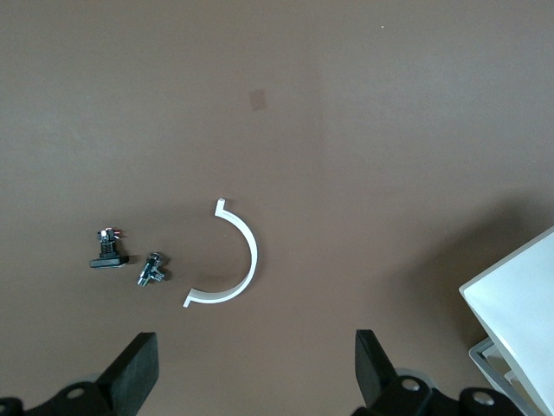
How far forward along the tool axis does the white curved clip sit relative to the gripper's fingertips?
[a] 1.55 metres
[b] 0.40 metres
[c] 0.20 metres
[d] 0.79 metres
b
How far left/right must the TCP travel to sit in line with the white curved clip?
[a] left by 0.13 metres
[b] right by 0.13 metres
a
